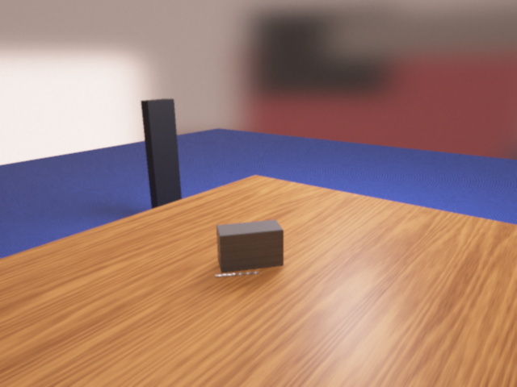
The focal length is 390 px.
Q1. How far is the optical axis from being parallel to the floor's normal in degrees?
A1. 73

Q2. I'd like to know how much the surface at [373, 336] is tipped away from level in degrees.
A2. 0

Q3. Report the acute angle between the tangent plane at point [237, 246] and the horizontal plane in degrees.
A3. 90

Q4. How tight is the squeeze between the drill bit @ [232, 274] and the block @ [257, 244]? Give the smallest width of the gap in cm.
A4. 1.1

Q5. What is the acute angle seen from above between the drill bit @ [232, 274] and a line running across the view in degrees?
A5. 8

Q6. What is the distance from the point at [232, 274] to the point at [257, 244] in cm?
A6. 6.9

